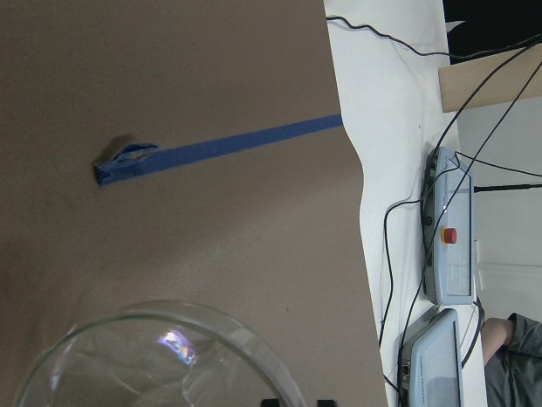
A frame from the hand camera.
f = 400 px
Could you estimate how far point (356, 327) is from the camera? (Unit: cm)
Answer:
34.7 cm
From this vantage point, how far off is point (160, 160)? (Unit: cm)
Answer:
20.8 cm
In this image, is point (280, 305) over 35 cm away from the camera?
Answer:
Nope
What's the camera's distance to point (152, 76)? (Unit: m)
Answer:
0.207 m
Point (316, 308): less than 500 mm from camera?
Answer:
Yep
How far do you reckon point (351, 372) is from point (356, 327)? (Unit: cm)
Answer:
3.7 cm
